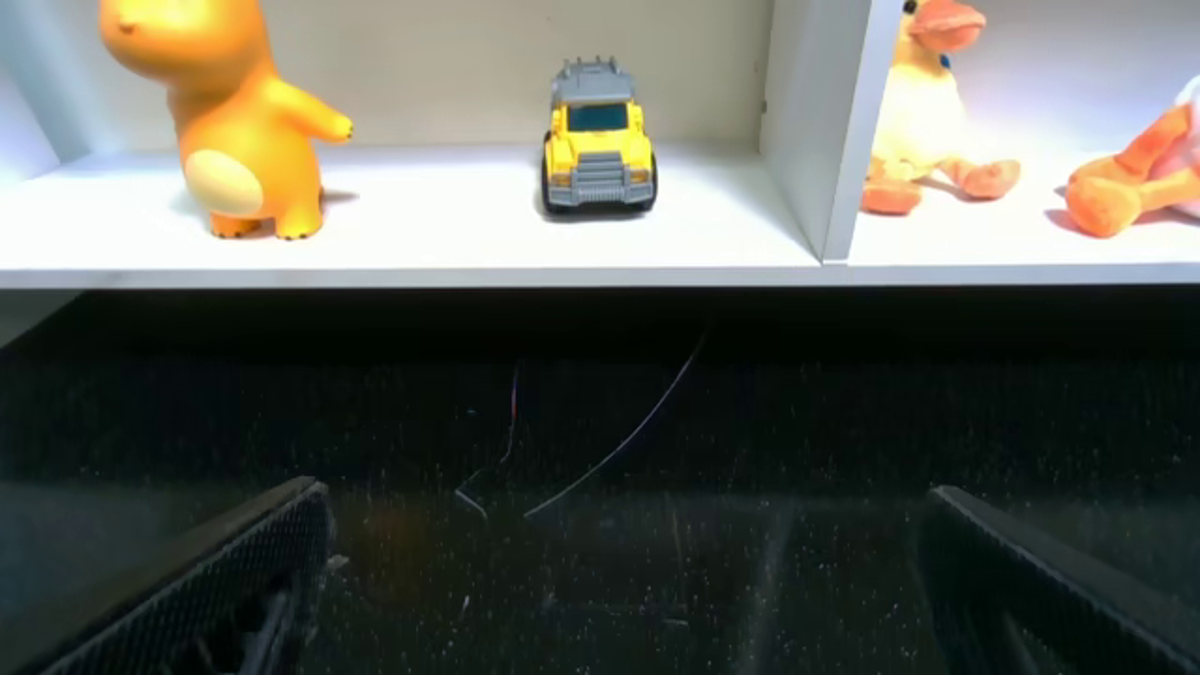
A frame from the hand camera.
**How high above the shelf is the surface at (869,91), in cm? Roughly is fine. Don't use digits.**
eight centimetres

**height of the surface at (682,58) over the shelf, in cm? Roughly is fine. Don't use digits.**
five centimetres

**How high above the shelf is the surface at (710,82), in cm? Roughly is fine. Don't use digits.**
four centimetres

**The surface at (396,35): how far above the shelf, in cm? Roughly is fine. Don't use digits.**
eight centimetres

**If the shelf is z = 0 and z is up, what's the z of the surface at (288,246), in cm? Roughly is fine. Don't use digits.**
zero centimetres

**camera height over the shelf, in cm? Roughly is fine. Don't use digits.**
fourteen centimetres

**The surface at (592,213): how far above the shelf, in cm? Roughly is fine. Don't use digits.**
zero centimetres

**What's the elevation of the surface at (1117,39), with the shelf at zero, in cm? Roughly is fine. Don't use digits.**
six centimetres

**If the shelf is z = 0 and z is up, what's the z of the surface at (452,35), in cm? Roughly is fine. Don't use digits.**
seven centimetres

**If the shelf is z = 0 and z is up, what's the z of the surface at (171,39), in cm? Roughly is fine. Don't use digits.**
ten centimetres

